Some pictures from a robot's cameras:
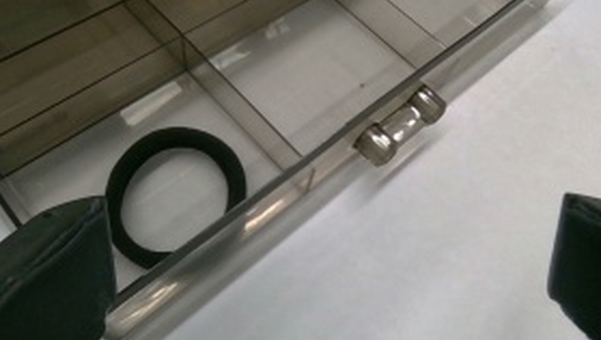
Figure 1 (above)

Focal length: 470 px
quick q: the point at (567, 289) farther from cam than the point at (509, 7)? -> No.
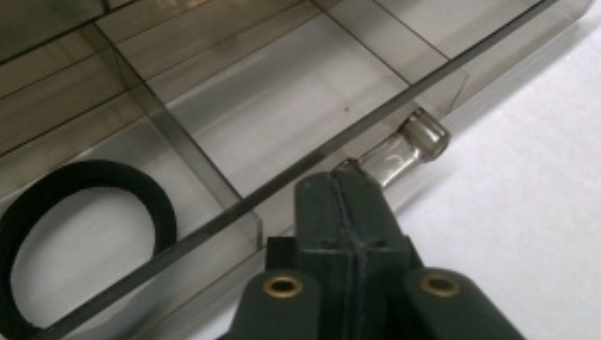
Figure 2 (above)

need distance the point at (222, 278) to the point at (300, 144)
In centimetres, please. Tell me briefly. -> 5.1 cm or so.
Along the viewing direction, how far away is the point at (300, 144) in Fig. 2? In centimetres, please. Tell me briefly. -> The depth is 13.9 cm.
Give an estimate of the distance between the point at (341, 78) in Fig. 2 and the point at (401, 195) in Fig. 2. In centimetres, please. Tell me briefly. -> Approximately 4.5 cm.
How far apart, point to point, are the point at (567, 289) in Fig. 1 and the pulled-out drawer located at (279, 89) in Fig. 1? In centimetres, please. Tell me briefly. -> Around 12.1 cm, point to point.
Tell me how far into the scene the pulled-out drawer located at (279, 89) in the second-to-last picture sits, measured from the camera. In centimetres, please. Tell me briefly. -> Depth: 17.7 cm.
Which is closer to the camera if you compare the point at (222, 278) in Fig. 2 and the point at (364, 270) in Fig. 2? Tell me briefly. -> The point at (364, 270) in Fig. 2 is closer to the camera.
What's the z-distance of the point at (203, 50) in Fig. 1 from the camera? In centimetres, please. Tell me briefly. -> Somewhere near 17.7 cm.
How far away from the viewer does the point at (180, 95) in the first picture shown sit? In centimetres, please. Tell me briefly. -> The point at (180, 95) in the first picture shown sits about 17.1 cm away.
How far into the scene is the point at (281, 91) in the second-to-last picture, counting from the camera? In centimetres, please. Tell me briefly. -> Estimated at 17.7 cm.
